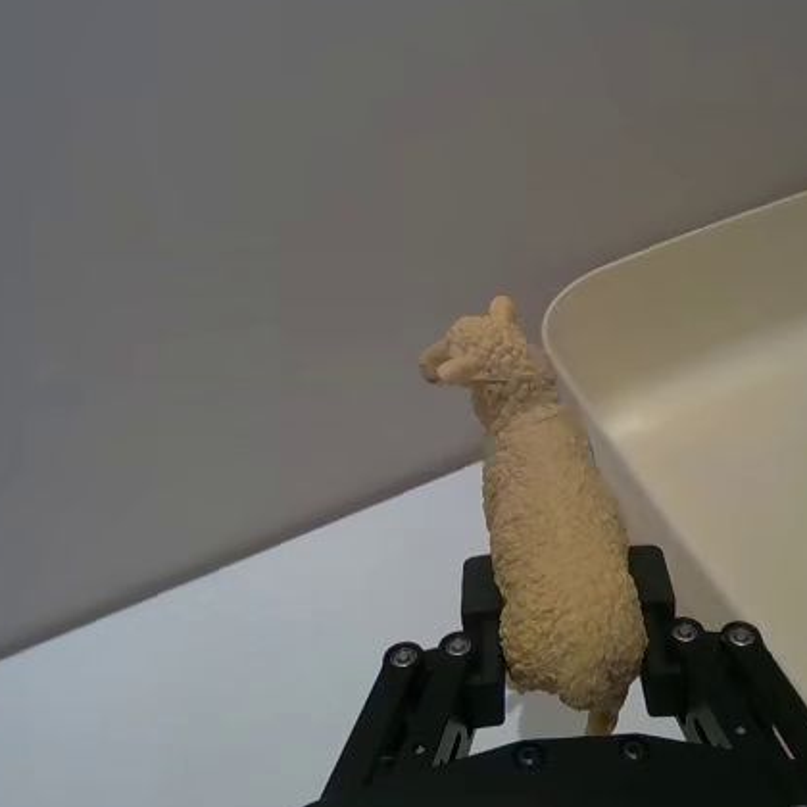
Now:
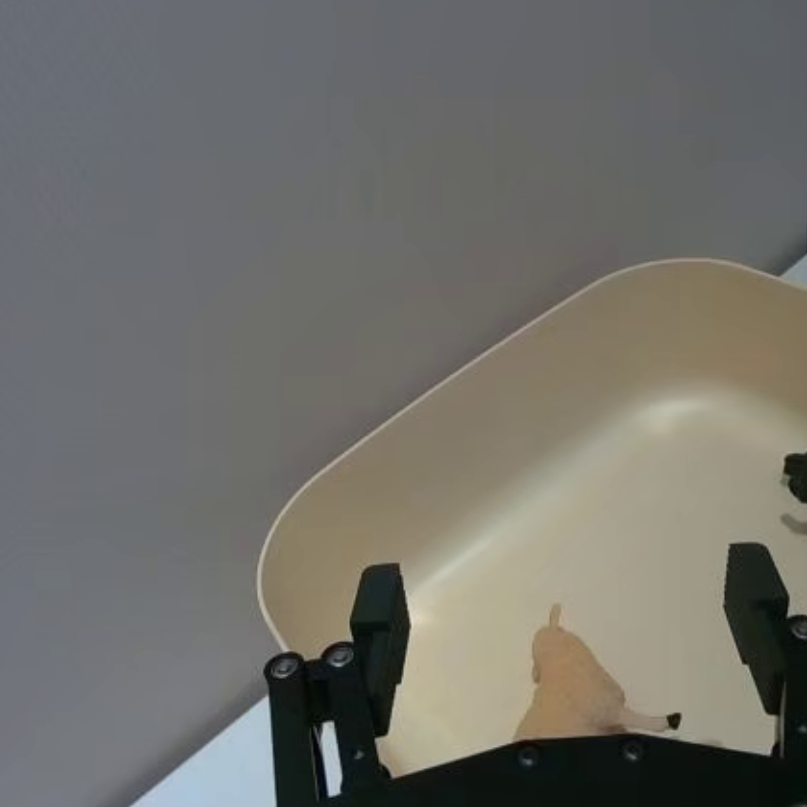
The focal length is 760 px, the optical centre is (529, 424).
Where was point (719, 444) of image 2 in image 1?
out of view
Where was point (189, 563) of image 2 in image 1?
[490, 312]
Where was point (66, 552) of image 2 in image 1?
[419, 266]
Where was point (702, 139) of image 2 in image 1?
out of view
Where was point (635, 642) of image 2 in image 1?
out of view
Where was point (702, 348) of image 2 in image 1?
out of view
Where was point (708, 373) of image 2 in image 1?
out of view
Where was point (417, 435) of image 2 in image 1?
[685, 262]
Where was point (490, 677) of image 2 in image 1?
[700, 476]
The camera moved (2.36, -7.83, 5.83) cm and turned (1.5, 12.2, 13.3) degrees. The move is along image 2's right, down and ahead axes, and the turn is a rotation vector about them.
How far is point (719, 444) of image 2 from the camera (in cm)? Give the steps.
In image 1: out of view, so can't triangulate
Depth by eye ≈ 37.2 cm
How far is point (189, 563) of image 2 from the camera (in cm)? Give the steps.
In image 1: (490, 312)
Lens distortion: small
Corrected for the turn = (490, 312) rotated by (-1.5, -12.2, -13.3) degrees = (302, 360)
Disparity in y = 360 − 563 = -203 px
Pixels from centre = 360 − 424 = -64 px
Depth = (focal length × move down − pixels from centre × move ahead) / disparity = (760 × (-7.83) − (-64) × 5.83) / (-203) = (-5950.8 − (-373.12)) / (-203) = -5577.68 / (-203) = 27.5 cm
